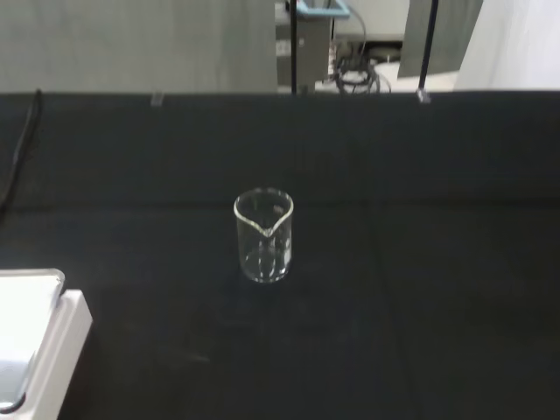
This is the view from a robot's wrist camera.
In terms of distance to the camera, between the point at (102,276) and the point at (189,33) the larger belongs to the point at (189,33).
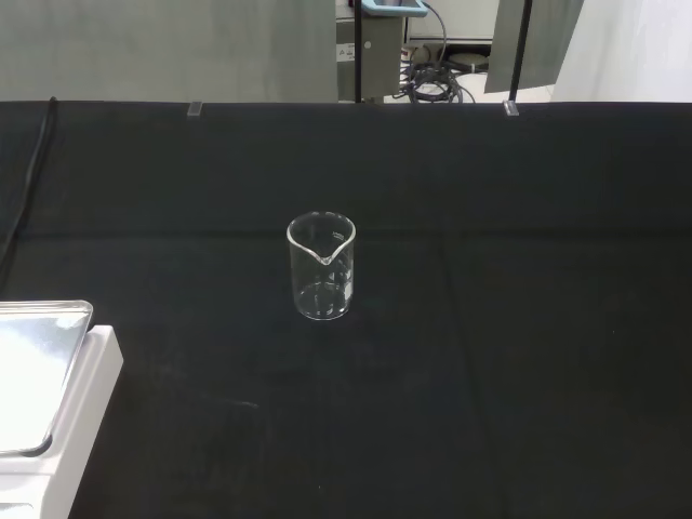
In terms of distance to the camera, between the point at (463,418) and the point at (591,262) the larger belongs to the point at (591,262).
